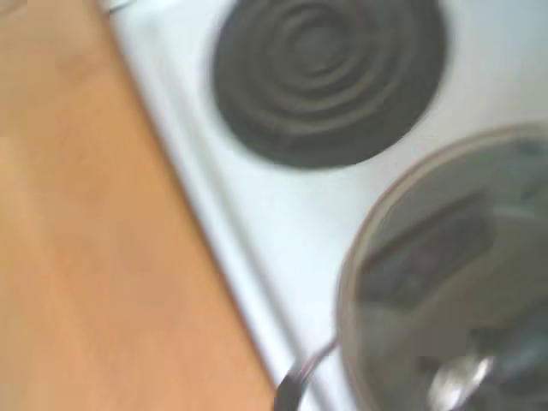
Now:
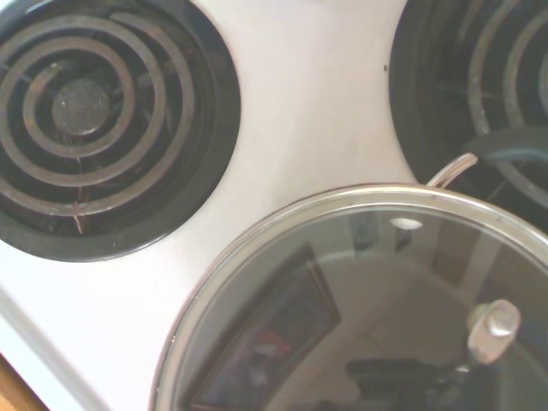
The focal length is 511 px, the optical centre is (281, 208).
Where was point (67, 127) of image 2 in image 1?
[301, 63]
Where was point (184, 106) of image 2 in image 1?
[398, 65]
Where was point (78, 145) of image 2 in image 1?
[305, 79]
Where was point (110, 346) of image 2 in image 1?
[291, 236]
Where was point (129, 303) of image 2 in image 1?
[314, 208]
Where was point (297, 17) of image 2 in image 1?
[515, 11]
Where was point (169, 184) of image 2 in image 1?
[369, 124]
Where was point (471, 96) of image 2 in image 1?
out of view
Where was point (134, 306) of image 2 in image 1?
[316, 211]
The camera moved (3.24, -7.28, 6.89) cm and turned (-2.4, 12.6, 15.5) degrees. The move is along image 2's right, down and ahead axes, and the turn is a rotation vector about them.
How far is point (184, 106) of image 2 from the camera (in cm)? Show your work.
In image 1: (398, 65)
Lens distortion: small
With the camera's turn undone = (398, 65) rotated by (2.4, -12.6, -15.5) degrees = (241, 33)
Shift in y = 33 - 106 = -73 px
Pixels from centre = 33 - 208 = -175 px
Depth = (focal length * move down - pixels from centre * move ahead) / shift = (511 * (-7.28) - (-175) * 6.89) / (-73) = (-3720.08 - (-1205.75)) / (-73) = -2514.33 / (-73) = 34.4 cm
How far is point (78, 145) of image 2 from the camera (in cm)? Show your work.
In image 1: (305, 79)
Lens distortion: small
With the camera's turn undone = (305, 79) rotated by (2.4, -12.6, -15.5) degrees = (153, 67)
Shift in y = 67 - 145 = -78 px
Pixels from centre = 67 - 208 = -141 px
Depth = (focal length * move down - pixels from centre * move ahead) / shift = (511 * (-7.28) - (-141) * 6.89) / (-78) = (-3720.08 - (-971.49)) / (-78) = -2748.59 / (-78) = 35.2 cm
